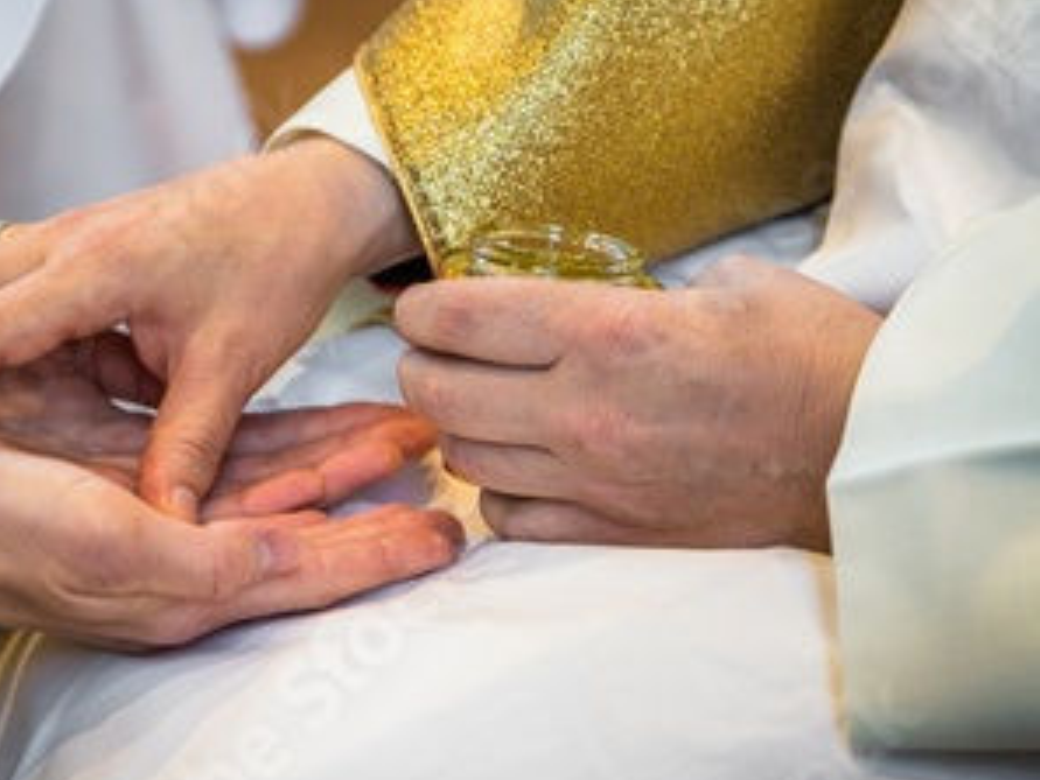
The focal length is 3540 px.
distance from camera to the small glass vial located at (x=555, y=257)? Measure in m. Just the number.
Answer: 1.044
